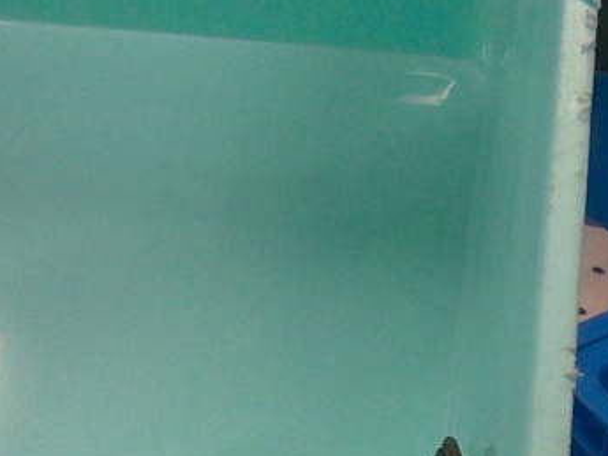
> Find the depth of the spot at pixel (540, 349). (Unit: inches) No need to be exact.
3 inches
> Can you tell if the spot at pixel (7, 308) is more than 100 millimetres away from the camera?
Yes
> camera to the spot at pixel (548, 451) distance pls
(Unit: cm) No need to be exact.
7 centimetres
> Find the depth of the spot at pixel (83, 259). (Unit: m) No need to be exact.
0.19 metres
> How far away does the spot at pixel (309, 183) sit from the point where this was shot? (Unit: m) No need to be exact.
0.19 metres
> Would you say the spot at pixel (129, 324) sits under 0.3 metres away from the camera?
Yes
